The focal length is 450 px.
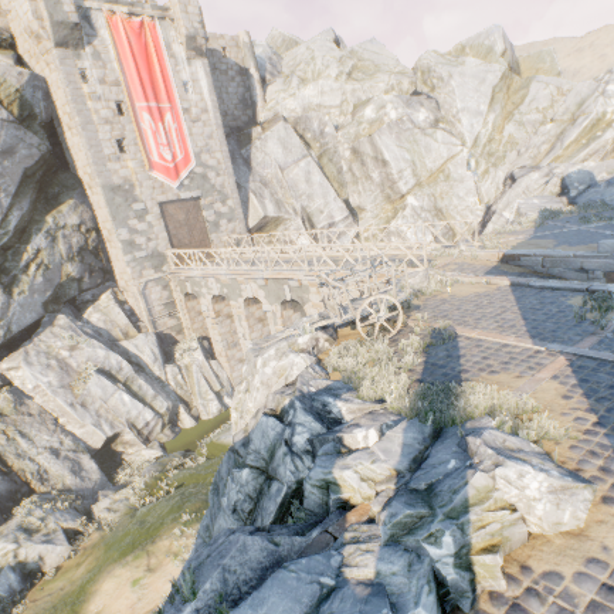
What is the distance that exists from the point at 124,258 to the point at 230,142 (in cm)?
1331

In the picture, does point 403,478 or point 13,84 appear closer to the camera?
point 403,478

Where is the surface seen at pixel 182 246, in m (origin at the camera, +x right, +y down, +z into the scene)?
(-7.82, -3.72, 30.34)

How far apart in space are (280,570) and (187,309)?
2644 cm

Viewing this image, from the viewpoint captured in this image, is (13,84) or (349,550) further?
(13,84)

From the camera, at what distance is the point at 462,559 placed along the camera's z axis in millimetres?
4215

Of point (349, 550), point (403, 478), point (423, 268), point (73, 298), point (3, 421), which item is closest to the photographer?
point (349, 550)

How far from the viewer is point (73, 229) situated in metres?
26.8

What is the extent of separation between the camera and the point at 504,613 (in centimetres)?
385

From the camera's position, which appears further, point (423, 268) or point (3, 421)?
point (3, 421)

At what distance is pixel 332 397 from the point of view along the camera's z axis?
8146 mm

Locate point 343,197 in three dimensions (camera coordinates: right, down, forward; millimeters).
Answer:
(3074, -8454, 36869)

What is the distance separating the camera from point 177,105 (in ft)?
96.9

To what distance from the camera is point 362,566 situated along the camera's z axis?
4409mm

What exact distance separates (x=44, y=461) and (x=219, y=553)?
20.4 m

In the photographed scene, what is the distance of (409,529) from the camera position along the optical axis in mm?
4535

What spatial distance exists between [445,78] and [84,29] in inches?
958

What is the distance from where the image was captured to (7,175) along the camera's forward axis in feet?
78.7

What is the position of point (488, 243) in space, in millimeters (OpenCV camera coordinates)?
(7910, -2699, 19425)

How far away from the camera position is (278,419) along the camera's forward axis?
7919mm

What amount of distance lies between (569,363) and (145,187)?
25936mm

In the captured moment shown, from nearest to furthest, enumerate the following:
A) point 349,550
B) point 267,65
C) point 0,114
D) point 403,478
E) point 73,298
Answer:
point 349,550, point 403,478, point 0,114, point 73,298, point 267,65

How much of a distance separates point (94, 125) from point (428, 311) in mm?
22111
